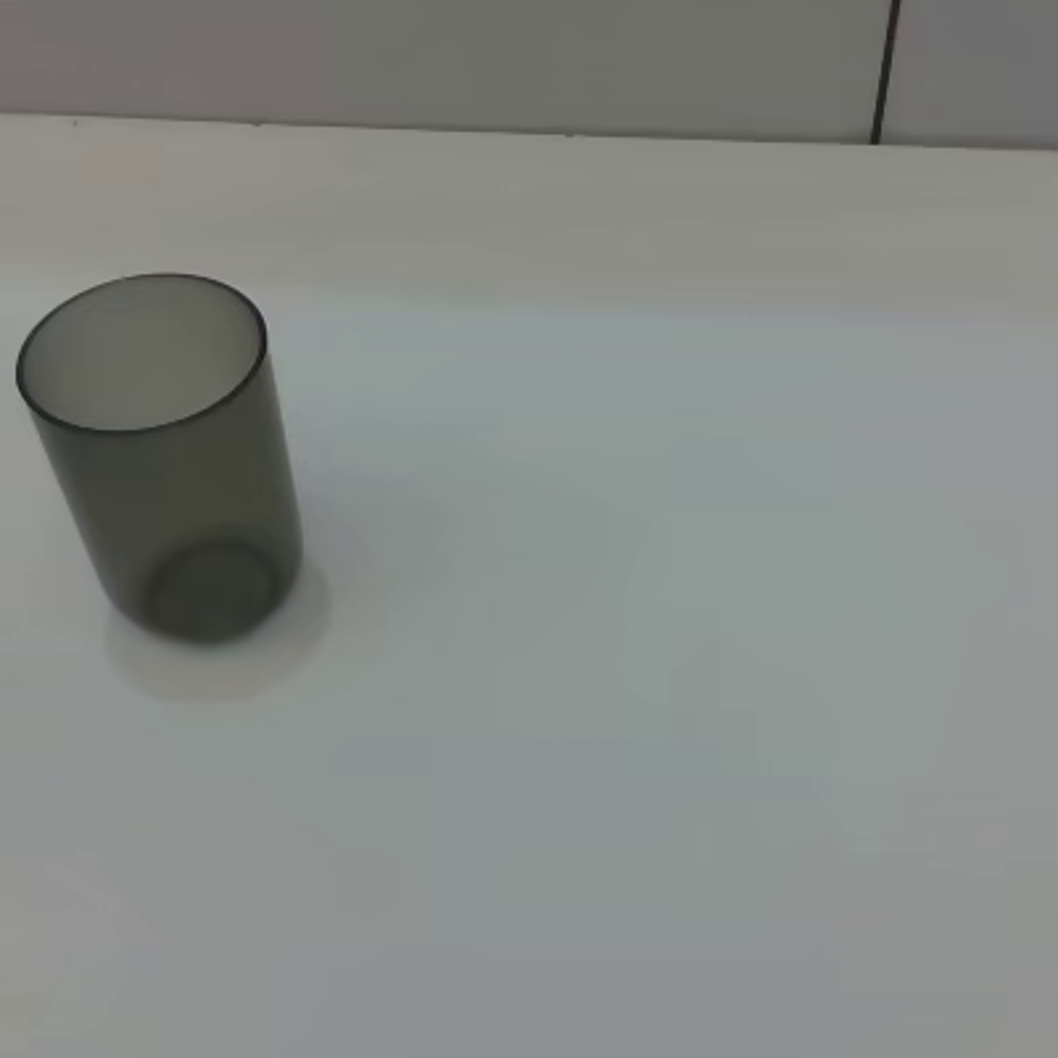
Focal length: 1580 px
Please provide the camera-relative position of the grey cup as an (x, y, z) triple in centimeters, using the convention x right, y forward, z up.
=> (-10.3, 46.8, 5.9)
